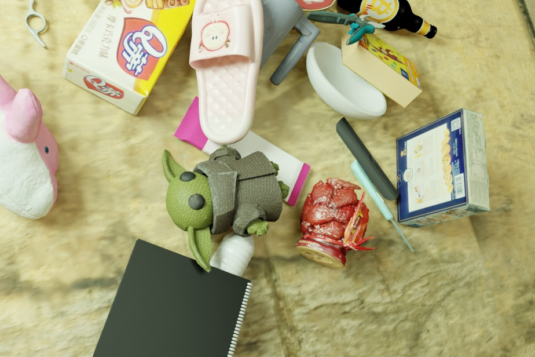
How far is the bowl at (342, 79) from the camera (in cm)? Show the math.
Endpoints: (311, 46), (379, 117)
Physical span ≈ 14.9 cm
Span in pixels = √((379 - 311)² + (117 - 46)²) = 98 px
Focal length ≈ 530 px
Distance = focal length × physical span / span in pixels = 530 × 14.9 / 98 = 80.6 cm
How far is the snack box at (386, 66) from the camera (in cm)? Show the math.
Endpoints: (343, 43), (416, 97)
Physical span ≈ 14.4 cm
Span in pixels = √((416 - 343)² + (97 - 43)²) = 91 px
Distance = focal length × physical span / span in pixels = 530 × 14.4 / 91 = 83.9 cm
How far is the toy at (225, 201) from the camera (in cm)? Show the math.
Endpoints: (166, 194), (287, 194)
Physical span ≈ 15.3 cm
Span in pixels = 287 - 166 = 121 px
Distance = focal length × physical span / span in pixels = 530 × 15.3 / 121 = 67.0 cm
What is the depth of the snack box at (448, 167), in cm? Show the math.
Endpoints: (449, 113), (448, 220)
Physical span ≈ 15.8 cm
Span in pixels = √((449 - 448)² + (220 - 113)²) = 107 px
Distance = focal length × physical span / span in pixels = 530 × 15.8 / 107 = 78.3 cm
